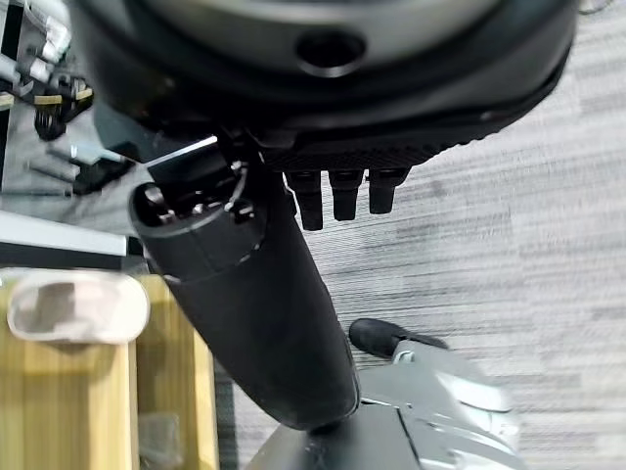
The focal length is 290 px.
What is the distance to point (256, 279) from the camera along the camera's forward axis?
0.217 ft

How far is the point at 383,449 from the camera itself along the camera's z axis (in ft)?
0.420

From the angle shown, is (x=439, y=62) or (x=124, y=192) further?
(x=124, y=192)

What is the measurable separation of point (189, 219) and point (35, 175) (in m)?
1.278

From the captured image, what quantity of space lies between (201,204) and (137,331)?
411 mm

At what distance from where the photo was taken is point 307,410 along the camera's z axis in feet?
0.318

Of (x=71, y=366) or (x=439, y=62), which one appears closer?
(x=439, y=62)

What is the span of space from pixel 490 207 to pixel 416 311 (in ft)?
0.782

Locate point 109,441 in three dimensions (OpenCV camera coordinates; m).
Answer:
(-0.277, 0.269, 0.406)

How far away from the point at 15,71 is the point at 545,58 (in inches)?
58.12

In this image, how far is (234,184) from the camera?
61 millimetres

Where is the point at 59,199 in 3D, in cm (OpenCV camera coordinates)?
(-77.7, -14.2, 91.7)

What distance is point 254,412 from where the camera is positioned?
24.70 inches

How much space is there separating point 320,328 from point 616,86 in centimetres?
74.9

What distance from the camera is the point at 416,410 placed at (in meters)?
0.183

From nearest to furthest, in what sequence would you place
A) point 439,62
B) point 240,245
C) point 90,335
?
point 439,62 < point 240,245 < point 90,335

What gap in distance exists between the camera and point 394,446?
0.133 m

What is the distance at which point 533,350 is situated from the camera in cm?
50.6

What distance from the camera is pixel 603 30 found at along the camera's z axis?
520 mm

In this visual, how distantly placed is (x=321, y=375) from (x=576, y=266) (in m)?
0.609

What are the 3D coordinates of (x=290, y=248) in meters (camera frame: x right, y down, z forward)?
(-0.005, 0.001, 0.072)

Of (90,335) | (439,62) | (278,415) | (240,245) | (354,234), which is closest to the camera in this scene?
(439,62)

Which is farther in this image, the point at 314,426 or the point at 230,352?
the point at 314,426
